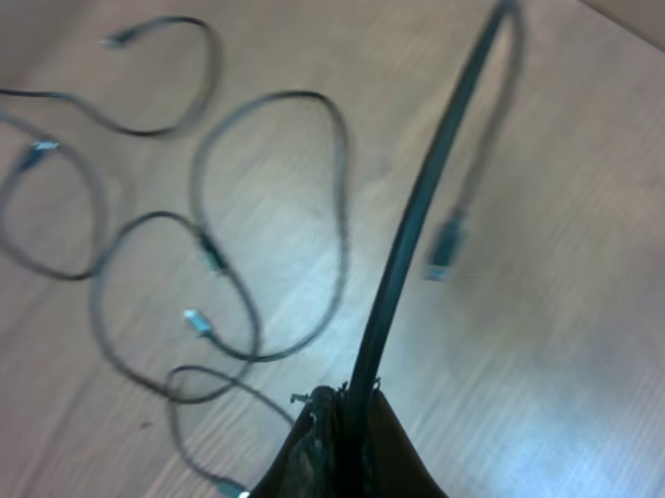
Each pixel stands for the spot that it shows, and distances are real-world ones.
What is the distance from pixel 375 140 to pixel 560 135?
0.18 meters

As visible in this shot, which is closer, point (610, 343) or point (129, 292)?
point (610, 343)

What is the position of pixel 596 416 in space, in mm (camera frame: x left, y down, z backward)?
(-244, 155, -401)

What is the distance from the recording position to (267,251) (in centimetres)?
45.2

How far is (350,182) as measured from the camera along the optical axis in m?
0.45

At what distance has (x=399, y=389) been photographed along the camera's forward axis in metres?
0.42

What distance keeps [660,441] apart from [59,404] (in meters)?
0.57

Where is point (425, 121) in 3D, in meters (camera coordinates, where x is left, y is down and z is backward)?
(-0.094, -0.128, -0.447)

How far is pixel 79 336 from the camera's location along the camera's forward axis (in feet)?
1.53

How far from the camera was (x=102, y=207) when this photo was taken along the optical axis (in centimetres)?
47.6

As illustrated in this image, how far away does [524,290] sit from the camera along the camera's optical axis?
419mm

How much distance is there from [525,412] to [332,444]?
0.40 m

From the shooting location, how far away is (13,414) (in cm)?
46.6

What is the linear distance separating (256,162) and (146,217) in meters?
0.12

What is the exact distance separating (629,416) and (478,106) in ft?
1.07

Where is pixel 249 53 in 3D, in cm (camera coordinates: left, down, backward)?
(8.7, -20.6, -47.6)

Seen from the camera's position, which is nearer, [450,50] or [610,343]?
[610,343]

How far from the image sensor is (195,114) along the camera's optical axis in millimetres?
476

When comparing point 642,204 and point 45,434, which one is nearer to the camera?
point 642,204

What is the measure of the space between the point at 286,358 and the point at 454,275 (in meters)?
0.18

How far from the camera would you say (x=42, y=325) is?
1.546 feet
